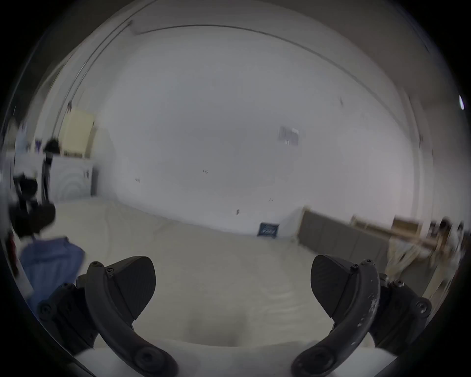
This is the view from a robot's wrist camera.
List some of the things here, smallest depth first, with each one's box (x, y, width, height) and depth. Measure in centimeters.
1. gray panel: [331, 223, 29, 38]; 57.5 cm
2. gray panel: [316, 219, 26, 36]; 73.1 cm
3. gray panel: [298, 211, 28, 41]; 95.9 cm
4. dark blue box: [257, 223, 22, 15]; 120.4 cm

